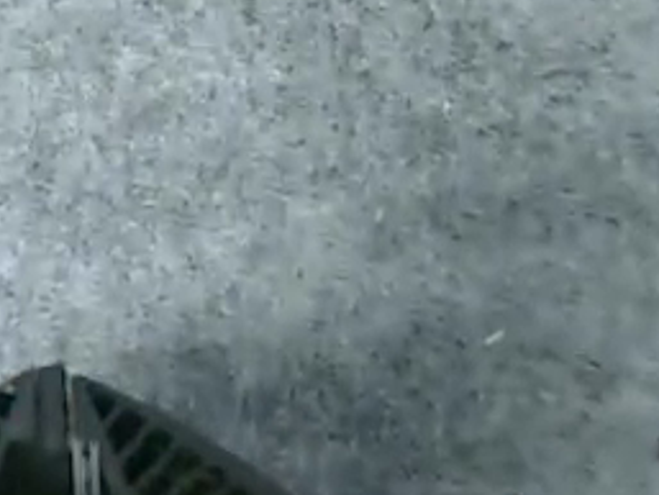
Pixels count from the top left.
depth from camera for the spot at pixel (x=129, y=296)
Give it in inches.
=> Approximately 6.9 in.
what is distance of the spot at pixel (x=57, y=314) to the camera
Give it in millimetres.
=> The depth is 173 mm.
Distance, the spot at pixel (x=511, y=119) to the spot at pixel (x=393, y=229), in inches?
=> About 1.1 in.
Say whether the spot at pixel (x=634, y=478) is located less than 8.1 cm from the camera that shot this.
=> No
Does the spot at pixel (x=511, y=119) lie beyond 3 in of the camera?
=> Yes
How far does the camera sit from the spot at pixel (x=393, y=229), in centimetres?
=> About 18.5 cm from the camera.
